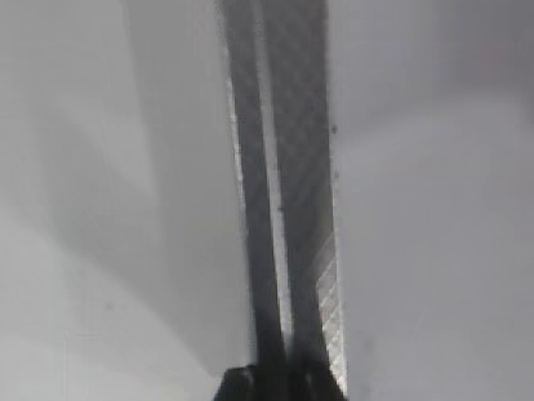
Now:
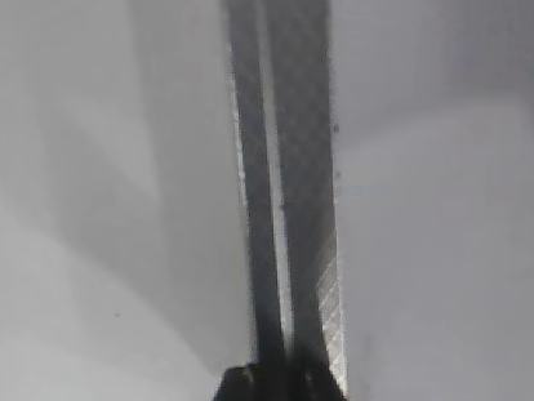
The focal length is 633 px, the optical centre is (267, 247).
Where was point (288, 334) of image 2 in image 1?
[287, 335]
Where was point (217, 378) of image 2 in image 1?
[216, 378]
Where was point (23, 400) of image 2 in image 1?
[18, 399]
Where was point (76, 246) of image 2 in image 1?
[70, 245]
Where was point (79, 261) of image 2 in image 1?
[73, 259]
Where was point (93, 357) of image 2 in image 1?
[88, 356]
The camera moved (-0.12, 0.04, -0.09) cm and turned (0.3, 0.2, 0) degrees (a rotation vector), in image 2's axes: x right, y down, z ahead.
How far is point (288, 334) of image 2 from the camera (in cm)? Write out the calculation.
Match in image 1: (287, 335)
Lens distortion: small
Without the rotation = (287, 335) rotated by (-0.3, -0.2, 0) degrees = (285, 338)
Shift in y = 338 - 334 = 4 px, too small to triangulate
Depth ≈ 12.0 cm
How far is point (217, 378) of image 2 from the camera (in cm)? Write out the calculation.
Match in image 1: (216, 378)
Lens distortion: small
Without the rotation = (216, 378) rotated by (-0.3, -0.2, 0) degrees = (214, 381)
Shift in x = 214 - 217 = -3 px, too small to triangulate
Depth ≈ 12.6 cm
